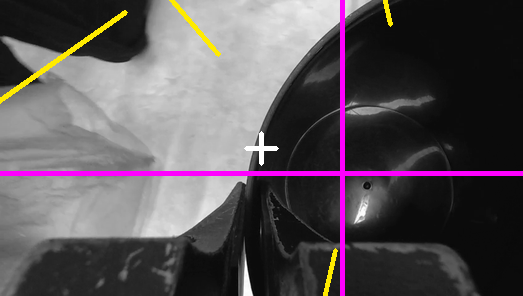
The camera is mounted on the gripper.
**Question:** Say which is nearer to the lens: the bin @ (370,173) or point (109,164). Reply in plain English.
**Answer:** The closer one is the bin @ (370,173).

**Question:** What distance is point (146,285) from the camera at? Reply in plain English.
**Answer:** Point (146,285) sits about 1 inch away.

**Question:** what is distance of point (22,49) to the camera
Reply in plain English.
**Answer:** Point (22,49) sits about 18 inches away.

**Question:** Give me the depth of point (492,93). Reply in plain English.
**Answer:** Maybe 7 inches.

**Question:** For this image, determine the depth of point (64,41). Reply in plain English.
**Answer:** It's roughly 11 inches from the lens.

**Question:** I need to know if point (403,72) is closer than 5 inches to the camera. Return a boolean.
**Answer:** False

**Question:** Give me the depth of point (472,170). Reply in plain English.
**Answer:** 8 inches from the camera.

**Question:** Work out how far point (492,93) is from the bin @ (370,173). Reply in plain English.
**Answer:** About 4 inches apart.

